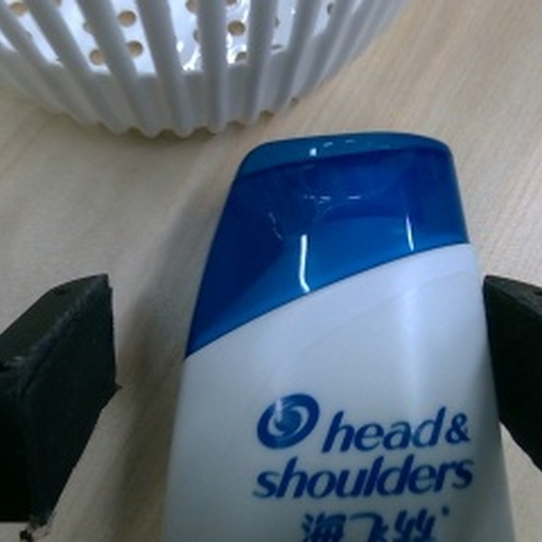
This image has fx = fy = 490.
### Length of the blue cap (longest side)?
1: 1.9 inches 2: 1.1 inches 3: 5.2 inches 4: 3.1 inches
1

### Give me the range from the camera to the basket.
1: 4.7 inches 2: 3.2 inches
2

